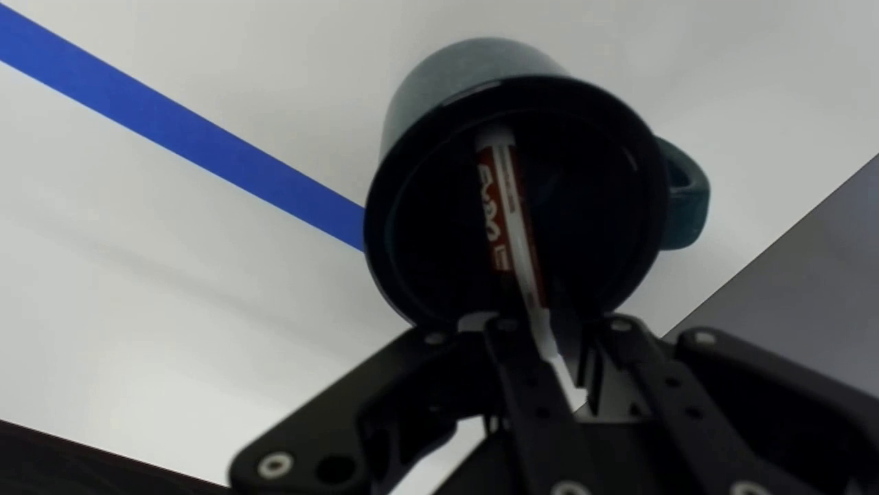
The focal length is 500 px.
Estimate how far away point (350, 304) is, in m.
0.290
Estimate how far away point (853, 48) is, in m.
0.227
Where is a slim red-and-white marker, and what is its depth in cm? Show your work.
Position in the image: (508, 221)
Edge pixels: (490, 248), (533, 240)
Apparent size = √((533 - 490)² + (248 - 240)²) = 44 px
Actual size ≈ 1.4 cm
Distance = focal length × actual size / apparent size = 500 × 1.4 / 44 = 15.9 cm
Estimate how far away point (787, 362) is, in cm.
11.2
